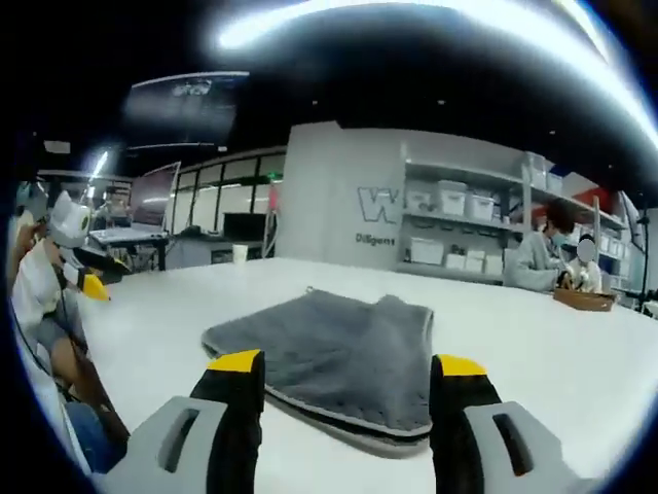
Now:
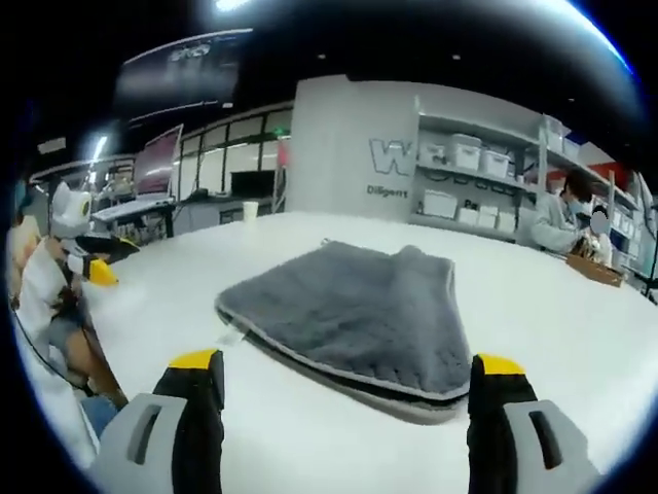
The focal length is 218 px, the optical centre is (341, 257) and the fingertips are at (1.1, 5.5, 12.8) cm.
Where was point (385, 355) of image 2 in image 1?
[353, 394]
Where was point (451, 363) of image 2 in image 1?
[418, 404]
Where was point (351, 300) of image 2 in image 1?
[328, 344]
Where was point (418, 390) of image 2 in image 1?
[383, 427]
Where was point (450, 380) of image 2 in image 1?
[416, 418]
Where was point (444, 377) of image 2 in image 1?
[409, 416]
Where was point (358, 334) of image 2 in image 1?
[330, 376]
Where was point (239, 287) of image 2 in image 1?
[224, 326]
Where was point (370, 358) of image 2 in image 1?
[339, 397]
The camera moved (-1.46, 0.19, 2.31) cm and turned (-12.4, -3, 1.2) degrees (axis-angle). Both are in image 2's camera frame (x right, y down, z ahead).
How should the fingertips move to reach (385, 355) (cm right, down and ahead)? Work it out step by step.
Match in image 1: (353, 394)
Lens distortion: too large to triangulate
Depth by eye ≈ 17.0 cm
Right of the camera ≈ 3.7 cm
Down from the camera ≈ 8.4 cm
From the fingertips = (right, down, depth) - fingertips = (3.7, 8.4, 17.0) - (1.1, 5.5, 12.8) = (2.6, 2.9, 4.2) cm
Between the fingers? no
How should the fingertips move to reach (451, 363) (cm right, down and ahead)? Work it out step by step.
Match in image 1: (418, 404)
Lens distortion: too large to triangulate
Depth by eye ≈ 16.5 cm
Right of the camera ≈ 10.2 cm
Down from the camera ≈ 9.8 cm
From the fingertips = (right, down, depth) - fingertips = (10.2, 9.8, 16.5) - (1.1, 5.5, 12.8) = (9.1, 4.3, 3.7) cm
Between the fingers? no
